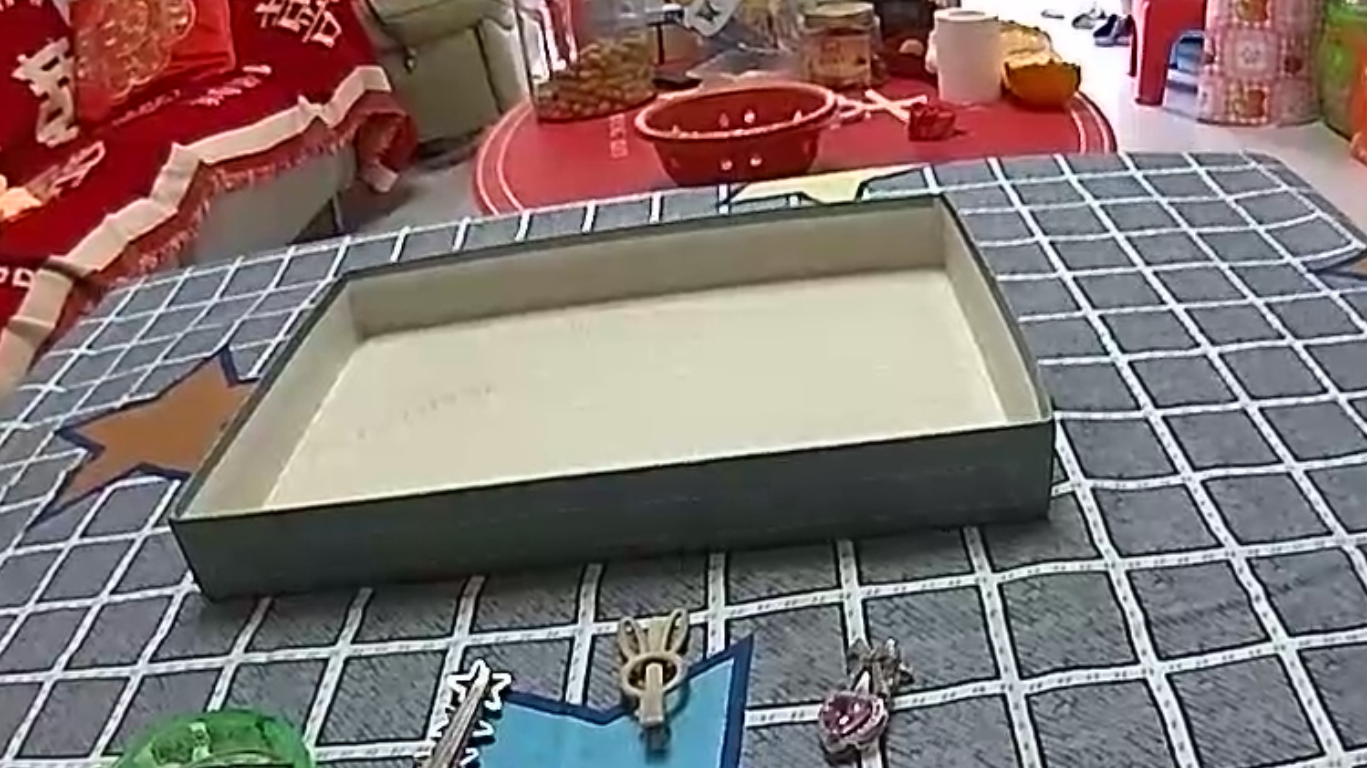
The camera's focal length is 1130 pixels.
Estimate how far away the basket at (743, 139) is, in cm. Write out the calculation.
True size ≈ 15.4 cm
Edges: (648, 141), (828, 121)
Size in the image = √((828 − 648)² + (141 − 121)²) = 181 px
Distance from the camera = focal length × true size / size in the image = 1130 × 15.4 / 181 = 96.1 cm
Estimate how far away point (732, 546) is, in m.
0.351
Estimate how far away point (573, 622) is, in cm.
33.4
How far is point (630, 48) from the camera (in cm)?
126.4
